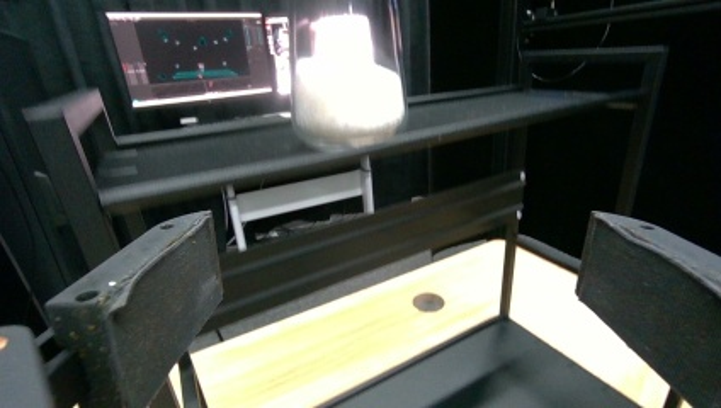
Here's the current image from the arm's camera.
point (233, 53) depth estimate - 1617 mm
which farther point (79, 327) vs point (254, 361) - point (254, 361)
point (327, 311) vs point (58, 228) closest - point (327, 311)
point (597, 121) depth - 1177 mm
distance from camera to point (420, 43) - 1971 mm
